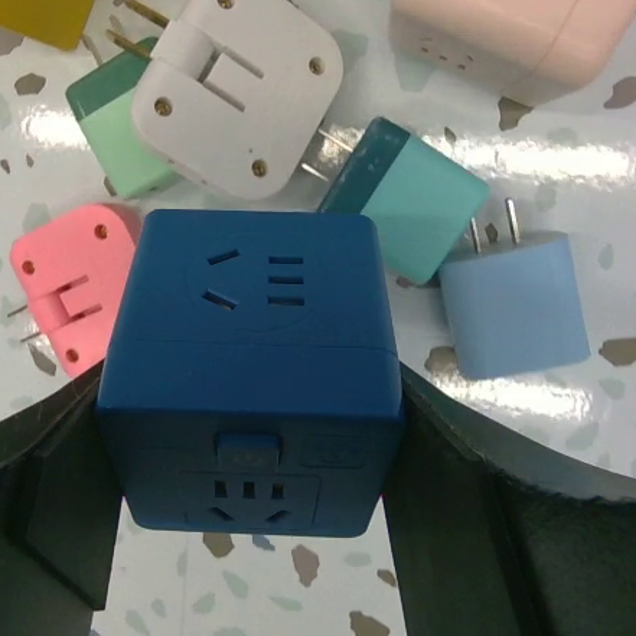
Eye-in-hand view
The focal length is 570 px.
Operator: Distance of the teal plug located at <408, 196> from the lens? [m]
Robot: 0.183 meters
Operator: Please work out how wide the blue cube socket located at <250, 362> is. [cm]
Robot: 5.7 centimeters
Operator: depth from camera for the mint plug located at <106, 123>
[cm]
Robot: 19.8 centimeters
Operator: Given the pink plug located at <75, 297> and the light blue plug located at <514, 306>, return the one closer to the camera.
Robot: The light blue plug
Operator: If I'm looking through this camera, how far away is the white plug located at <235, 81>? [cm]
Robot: 18.0 centimeters
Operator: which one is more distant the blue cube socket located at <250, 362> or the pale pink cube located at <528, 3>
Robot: The pale pink cube
